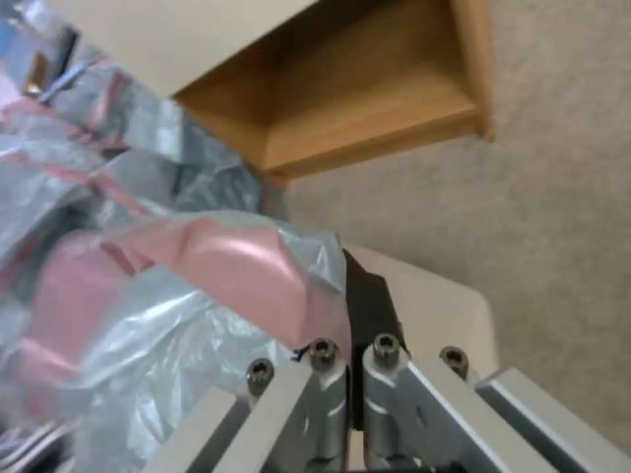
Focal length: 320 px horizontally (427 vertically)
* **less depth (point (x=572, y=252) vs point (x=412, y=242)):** Point (x=572, y=252).
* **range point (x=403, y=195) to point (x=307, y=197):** 19 cm.
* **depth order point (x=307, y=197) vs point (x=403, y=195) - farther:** Point (x=307, y=197).
